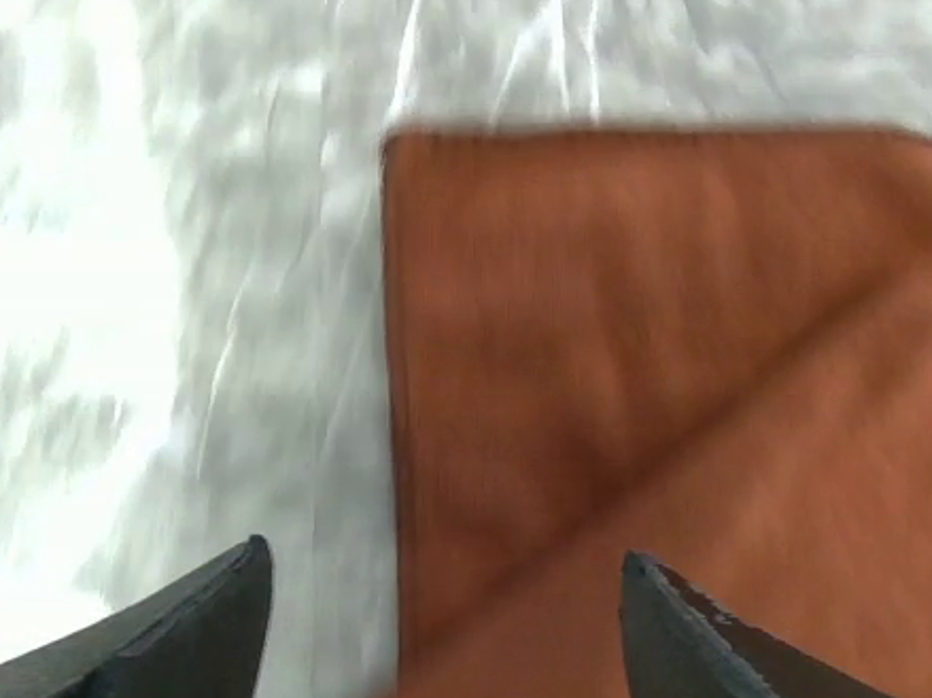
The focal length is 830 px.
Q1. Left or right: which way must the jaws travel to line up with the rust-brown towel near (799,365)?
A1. right

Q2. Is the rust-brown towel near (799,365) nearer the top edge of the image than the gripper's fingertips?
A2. yes

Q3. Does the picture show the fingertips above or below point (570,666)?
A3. above

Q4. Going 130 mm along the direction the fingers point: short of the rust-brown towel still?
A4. no

